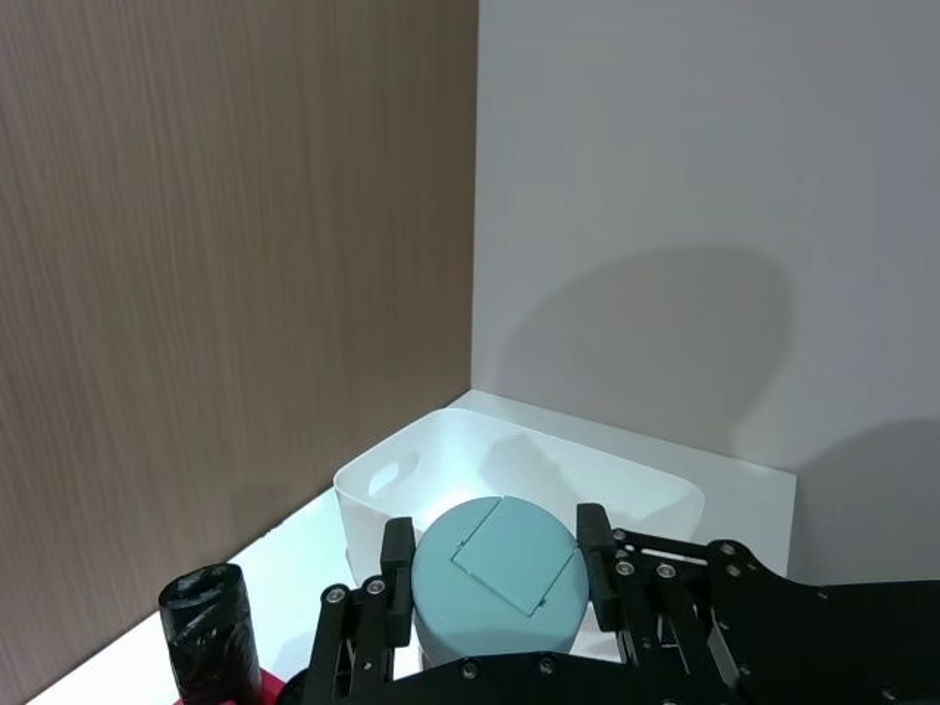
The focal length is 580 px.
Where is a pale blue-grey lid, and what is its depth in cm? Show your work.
Location: (497, 569)
Edge pixels: (413, 585), (584, 569)
Apparent size = √((584 − 413)² + (585 − 569)²) = 172 px
True size ≈ 4.9 cm
Depth = focal length × true size ÷ apparent size = 580 × 4.9 ÷ 172 = 16.5 cm
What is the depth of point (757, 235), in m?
0.674
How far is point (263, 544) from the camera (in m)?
0.613
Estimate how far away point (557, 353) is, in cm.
86.2
